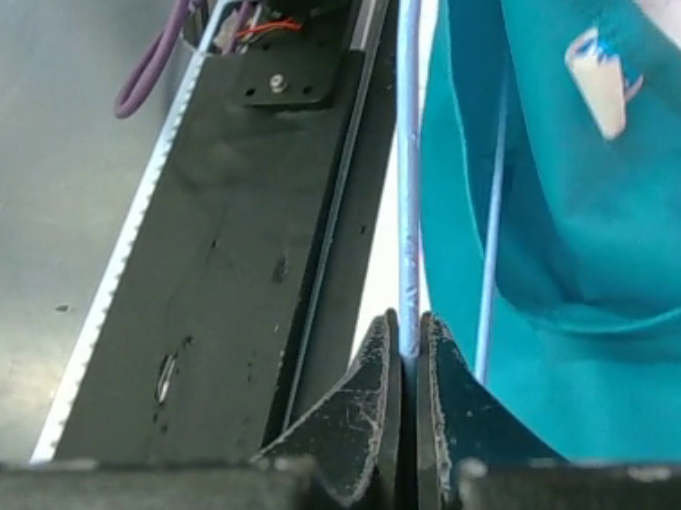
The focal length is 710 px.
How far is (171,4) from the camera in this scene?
21.62 inches

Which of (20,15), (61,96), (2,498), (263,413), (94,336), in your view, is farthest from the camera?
(20,15)

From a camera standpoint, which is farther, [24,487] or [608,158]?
[608,158]

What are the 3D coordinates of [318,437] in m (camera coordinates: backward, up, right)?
(-0.089, -0.023, -0.002)

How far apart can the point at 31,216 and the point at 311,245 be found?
201 mm

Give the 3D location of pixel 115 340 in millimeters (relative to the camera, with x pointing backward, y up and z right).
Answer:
(-403, -47, -122)

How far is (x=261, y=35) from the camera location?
0.483 metres

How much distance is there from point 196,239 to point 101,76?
186 millimetres

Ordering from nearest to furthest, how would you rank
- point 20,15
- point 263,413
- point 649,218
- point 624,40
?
point 624,40 < point 649,218 < point 263,413 < point 20,15

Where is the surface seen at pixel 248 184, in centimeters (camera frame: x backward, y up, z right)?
(-43.0, 4.3, -5.4)

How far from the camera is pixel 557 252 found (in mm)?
232

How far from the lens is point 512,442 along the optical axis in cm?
8.4

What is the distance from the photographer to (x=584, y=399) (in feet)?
0.753

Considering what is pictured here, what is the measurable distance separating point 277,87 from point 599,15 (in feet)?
0.957

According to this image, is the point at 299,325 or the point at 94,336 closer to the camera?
the point at 299,325

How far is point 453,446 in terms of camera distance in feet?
0.275

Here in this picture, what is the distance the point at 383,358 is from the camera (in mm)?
121

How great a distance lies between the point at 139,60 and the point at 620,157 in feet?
1.341

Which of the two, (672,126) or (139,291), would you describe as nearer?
(672,126)

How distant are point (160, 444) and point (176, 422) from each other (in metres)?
0.013

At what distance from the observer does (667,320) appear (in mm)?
212

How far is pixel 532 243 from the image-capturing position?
0.778 feet

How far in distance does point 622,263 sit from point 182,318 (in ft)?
0.830
